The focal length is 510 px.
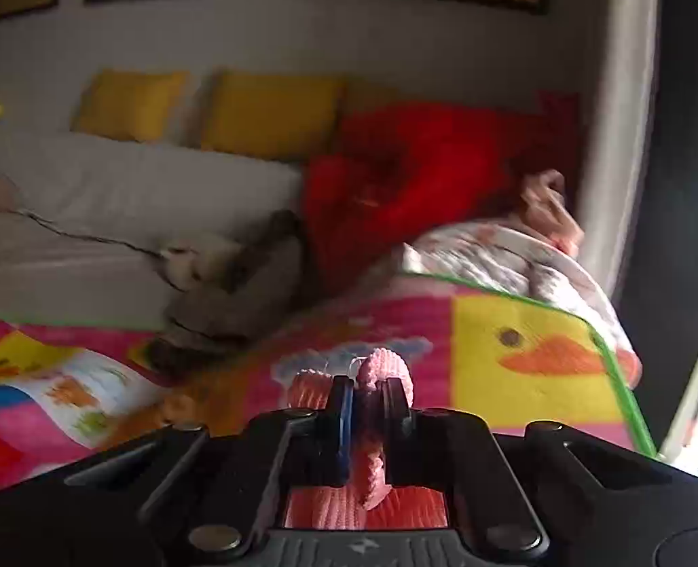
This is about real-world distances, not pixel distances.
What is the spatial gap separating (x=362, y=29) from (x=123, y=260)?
84.7 cm

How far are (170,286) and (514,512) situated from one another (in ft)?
3.431

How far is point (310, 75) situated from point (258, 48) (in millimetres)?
195

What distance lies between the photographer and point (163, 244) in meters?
1.222

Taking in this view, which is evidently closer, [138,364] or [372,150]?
[138,364]

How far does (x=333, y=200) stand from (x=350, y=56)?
48.6cm

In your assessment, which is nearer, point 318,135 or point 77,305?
point 77,305

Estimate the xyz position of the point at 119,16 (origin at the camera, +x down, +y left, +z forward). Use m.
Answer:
(-0.920, 0.806, 1.453)

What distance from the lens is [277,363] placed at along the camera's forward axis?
1.617 ft

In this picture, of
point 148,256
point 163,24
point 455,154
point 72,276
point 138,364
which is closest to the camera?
point 138,364

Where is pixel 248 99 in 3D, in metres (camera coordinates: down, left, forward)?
(-0.491, 0.271, 1.275)

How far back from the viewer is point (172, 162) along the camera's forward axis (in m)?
1.267

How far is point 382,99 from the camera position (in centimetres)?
119.2

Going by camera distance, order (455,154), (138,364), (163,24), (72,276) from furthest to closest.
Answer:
(163,24) > (72,276) > (455,154) > (138,364)

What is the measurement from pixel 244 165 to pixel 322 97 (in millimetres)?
264

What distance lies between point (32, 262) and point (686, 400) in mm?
1531

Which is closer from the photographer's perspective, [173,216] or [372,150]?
[372,150]

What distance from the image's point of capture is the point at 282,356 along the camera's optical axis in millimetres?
503

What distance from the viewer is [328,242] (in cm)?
96.9

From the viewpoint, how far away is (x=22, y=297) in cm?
86.1

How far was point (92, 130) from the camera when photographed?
1440 millimetres

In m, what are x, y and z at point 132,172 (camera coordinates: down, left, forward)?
(-0.305, 0.606, 1.295)

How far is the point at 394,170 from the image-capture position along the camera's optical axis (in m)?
0.938
